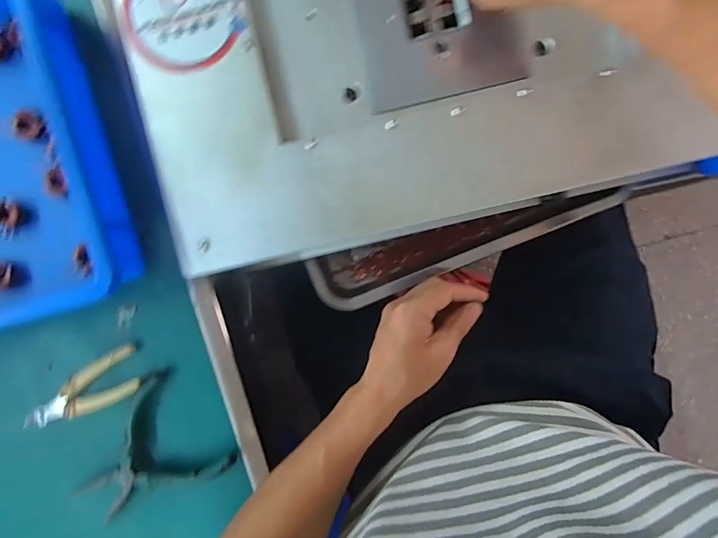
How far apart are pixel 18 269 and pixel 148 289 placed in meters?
0.122

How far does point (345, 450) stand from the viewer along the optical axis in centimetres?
36.2

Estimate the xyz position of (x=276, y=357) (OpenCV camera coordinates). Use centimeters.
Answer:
(-10.3, 11.3, 55.7)

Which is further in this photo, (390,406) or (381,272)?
(381,272)

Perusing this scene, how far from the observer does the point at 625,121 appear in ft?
1.144

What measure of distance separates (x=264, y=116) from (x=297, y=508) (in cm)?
32.9

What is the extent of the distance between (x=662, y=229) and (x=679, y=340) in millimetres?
278

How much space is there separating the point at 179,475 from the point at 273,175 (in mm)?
294

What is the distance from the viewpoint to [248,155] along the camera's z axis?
0.373 meters

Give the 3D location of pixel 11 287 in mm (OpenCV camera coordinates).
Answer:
(-319, 17, 424)

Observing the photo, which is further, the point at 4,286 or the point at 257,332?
the point at 257,332

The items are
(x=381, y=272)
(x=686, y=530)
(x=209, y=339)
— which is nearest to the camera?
(x=686, y=530)

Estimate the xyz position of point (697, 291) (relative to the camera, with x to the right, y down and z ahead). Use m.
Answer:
(0.843, 0.056, 1.035)

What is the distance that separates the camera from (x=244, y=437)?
417mm

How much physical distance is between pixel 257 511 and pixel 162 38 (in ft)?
1.320

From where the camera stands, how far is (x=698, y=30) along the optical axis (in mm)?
231

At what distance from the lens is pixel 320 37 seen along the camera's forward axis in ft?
1.243

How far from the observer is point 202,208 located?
375 mm

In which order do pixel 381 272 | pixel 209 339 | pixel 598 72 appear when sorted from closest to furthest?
pixel 598 72 < pixel 209 339 < pixel 381 272

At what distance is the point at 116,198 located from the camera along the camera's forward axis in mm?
395

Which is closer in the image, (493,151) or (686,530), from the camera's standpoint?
(686,530)

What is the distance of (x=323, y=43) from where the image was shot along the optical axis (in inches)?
14.91

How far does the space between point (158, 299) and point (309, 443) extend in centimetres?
19.5
